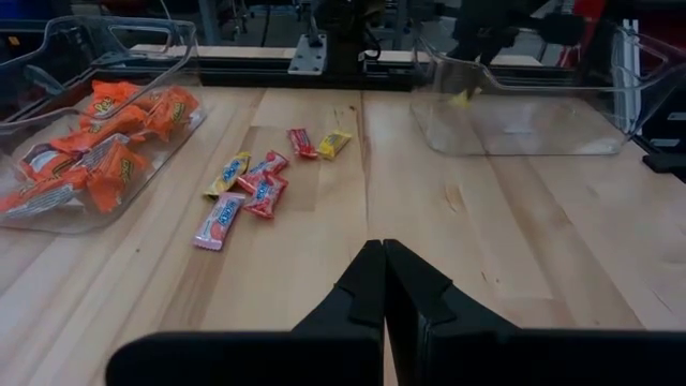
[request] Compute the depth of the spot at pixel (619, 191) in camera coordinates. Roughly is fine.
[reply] about 0.34 m
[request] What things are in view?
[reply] Wrapped candies, orange packets, two clear bins, a wooden table, a black gripper
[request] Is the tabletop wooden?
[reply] Yes, the tabletop is made of light wood.
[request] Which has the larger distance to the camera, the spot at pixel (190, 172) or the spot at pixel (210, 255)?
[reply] the spot at pixel (190, 172)
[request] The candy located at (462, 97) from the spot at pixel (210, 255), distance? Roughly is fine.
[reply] about 0.28 m
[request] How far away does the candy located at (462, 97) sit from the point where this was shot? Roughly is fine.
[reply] about 0.35 m
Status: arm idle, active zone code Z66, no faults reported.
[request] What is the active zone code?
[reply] Z66
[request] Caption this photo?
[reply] A robot gripper faces a wooden table with small wrapped candies between two clear bins.
